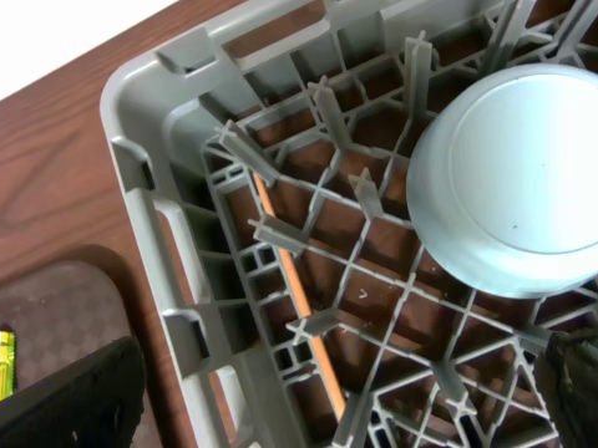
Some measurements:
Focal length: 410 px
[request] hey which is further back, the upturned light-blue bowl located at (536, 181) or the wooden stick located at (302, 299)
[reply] The wooden stick
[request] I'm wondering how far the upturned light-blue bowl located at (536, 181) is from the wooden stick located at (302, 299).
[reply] About 15.1 centimeters
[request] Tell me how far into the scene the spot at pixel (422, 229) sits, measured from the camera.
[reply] About 20.6 centimeters
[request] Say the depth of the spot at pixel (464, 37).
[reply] About 27.4 centimeters
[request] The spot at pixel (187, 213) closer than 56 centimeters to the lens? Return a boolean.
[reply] True
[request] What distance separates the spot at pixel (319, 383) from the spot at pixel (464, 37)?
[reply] About 25.8 centimeters
